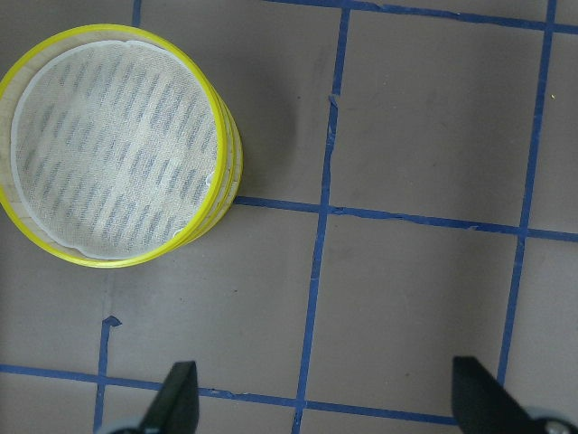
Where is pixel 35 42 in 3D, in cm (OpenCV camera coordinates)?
(-29.8, -20.6, 48.9)

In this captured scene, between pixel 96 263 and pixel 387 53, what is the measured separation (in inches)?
14.85

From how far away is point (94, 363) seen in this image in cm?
50.3

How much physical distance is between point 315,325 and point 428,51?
339 millimetres

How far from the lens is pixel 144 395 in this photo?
504 mm

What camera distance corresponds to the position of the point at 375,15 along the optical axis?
47.4 centimetres

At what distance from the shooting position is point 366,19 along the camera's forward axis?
47.5cm

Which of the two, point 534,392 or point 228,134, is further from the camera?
point 534,392

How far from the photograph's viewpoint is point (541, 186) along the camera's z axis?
48.0 cm

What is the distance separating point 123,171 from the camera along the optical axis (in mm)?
402

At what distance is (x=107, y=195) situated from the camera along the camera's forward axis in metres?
0.40

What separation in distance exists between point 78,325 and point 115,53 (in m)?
0.32

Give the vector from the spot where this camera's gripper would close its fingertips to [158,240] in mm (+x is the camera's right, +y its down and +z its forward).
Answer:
(-139, -37, 242)

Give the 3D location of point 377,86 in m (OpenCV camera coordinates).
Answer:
(0.100, -0.150, 0.478)

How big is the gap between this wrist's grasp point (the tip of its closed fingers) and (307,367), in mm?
357

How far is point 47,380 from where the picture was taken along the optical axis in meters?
0.51

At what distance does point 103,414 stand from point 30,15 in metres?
0.48

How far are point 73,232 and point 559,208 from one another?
20.62 inches

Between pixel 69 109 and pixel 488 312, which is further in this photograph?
pixel 488 312

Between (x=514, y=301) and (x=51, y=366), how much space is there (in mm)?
556

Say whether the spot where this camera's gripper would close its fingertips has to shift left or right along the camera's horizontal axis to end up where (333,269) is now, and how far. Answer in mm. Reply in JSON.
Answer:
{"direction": "right", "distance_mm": 39}

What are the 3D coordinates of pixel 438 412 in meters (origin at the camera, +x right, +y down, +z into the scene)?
(0.176, 0.230, 0.496)

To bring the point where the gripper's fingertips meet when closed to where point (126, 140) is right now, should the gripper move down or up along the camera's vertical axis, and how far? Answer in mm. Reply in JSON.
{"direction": "up", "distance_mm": 132}

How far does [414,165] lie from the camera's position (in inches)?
18.95
